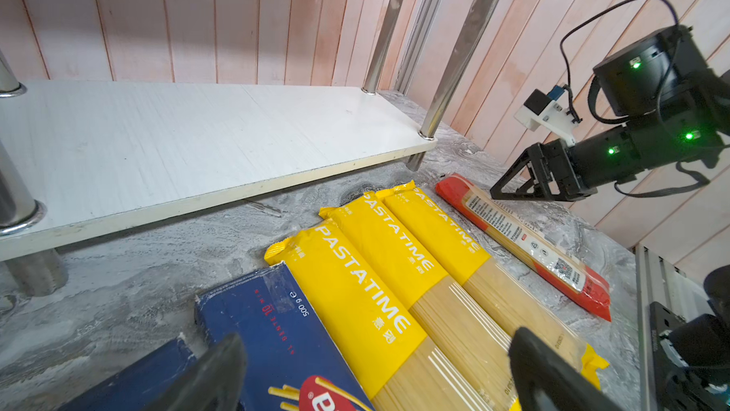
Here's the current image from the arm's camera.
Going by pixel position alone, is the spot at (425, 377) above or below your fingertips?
below
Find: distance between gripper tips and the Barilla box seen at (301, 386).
111 mm
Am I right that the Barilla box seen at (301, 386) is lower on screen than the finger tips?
yes
